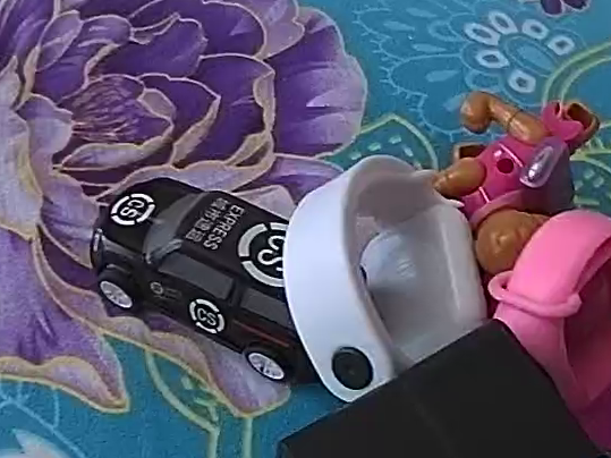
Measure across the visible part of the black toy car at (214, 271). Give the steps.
Real size ≈ 3.4 cm
Edges: (190, 327), (246, 201)
Apparent size = √((246 - 190)² + (327 - 201)²) = 138 px
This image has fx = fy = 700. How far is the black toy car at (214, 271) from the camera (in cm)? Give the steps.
Distance from the camera = focal length × real size / apparent size = 700 × 3.4 / 138 = 17.2 cm
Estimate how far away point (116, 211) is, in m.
0.18
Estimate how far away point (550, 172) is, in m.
0.17
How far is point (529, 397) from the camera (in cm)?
12.3
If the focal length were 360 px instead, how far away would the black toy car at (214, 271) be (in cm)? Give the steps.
Distance from the camera = focal length × real size / apparent size = 360 × 3.4 / 138 = 8.9 cm
